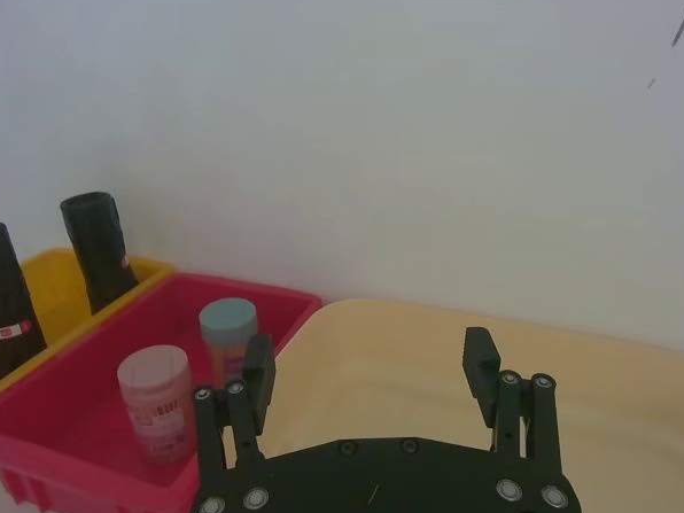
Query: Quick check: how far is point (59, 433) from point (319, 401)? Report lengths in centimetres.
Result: 21.7 cm
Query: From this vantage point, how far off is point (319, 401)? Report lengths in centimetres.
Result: 40.9 cm
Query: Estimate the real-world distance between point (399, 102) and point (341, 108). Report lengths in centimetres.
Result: 5.2 cm
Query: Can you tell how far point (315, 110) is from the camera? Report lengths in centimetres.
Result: 39.4 cm
